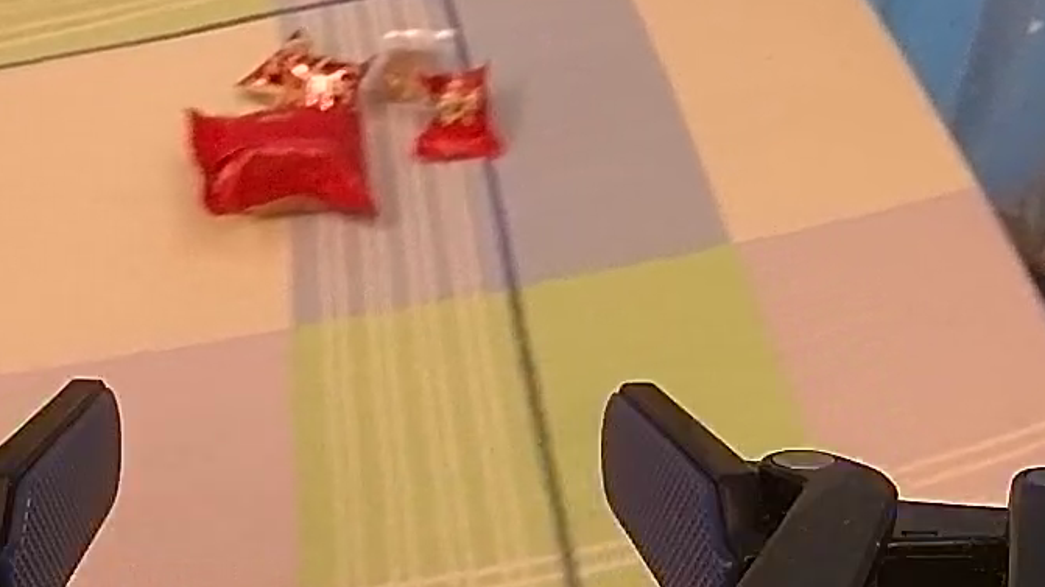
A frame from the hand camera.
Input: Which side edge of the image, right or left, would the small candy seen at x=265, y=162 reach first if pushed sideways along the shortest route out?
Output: Left
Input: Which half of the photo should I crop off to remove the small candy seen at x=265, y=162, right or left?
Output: Left
